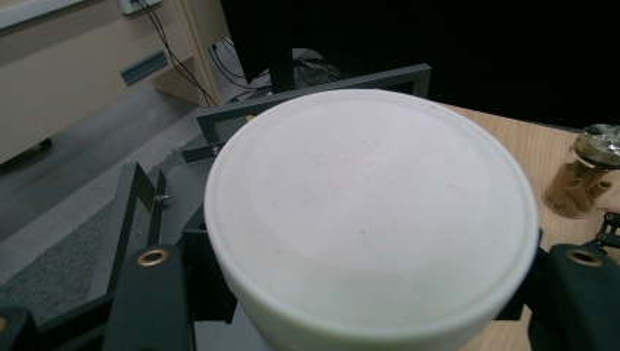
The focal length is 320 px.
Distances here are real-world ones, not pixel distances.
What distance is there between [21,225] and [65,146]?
60.6cm

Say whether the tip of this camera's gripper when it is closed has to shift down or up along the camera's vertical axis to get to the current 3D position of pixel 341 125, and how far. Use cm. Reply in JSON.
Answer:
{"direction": "up", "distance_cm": 2.2}

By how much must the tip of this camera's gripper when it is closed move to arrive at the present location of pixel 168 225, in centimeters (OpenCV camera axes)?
(-13.9, 3.8, 17.7)

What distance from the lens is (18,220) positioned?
4.771ft

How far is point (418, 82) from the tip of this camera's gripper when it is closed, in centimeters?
28.4

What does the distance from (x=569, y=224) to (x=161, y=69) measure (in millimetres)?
1627

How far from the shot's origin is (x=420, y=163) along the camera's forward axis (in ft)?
0.26

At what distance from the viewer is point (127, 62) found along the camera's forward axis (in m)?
1.38

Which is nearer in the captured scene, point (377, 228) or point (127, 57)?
point (377, 228)

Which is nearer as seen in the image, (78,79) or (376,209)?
(376,209)

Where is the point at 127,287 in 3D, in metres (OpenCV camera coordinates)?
(-0.038, 0.023, 0.065)

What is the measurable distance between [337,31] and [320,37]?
127 mm

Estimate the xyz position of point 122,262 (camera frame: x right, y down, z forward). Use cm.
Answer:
(-12.7, 5.9, 21.3)

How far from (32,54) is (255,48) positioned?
816 mm

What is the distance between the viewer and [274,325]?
0.202ft

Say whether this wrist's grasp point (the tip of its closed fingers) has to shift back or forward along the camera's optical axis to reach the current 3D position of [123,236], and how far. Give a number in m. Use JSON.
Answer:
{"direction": "forward", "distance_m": 0.111}

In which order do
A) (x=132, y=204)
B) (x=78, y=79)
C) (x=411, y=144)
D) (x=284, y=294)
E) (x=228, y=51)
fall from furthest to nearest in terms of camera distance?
(x=228, y=51) > (x=78, y=79) > (x=132, y=204) > (x=411, y=144) > (x=284, y=294)

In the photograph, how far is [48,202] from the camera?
1.51 metres

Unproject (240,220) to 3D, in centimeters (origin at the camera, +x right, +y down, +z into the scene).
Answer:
(-1.5, 1.0, 7.0)

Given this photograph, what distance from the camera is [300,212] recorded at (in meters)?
0.07

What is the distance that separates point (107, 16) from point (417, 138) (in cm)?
157.6

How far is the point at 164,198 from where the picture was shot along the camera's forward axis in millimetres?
301

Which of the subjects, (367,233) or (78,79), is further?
(78,79)

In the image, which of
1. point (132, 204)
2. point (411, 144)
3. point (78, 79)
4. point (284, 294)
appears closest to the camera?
point (284, 294)

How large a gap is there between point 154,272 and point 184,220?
0.789ft

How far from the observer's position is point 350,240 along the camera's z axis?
2.61 inches

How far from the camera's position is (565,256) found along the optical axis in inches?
2.74
